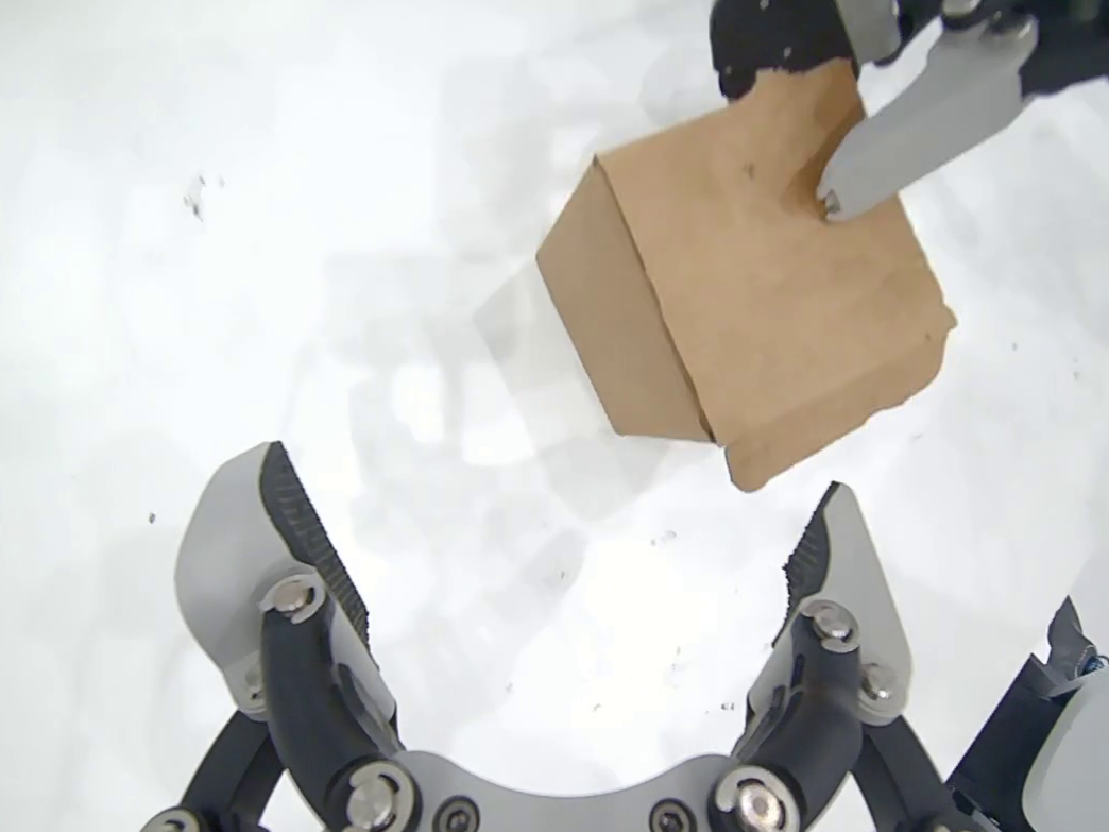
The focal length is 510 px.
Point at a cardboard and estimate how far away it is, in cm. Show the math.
Position in the image: (715, 309)
Edge pixels: (674, 127), (825, 445)
Size in the image = sqrt((825 - 674)**2 + (445 - 127)**2) = 352 px
True size ~ 9.4 cm
Depth = focal length * true size / size in the image = 510 * 9.4 / 352 = 13.6 cm
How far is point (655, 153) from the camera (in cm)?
12.5
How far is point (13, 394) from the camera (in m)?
0.163
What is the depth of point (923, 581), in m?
0.259
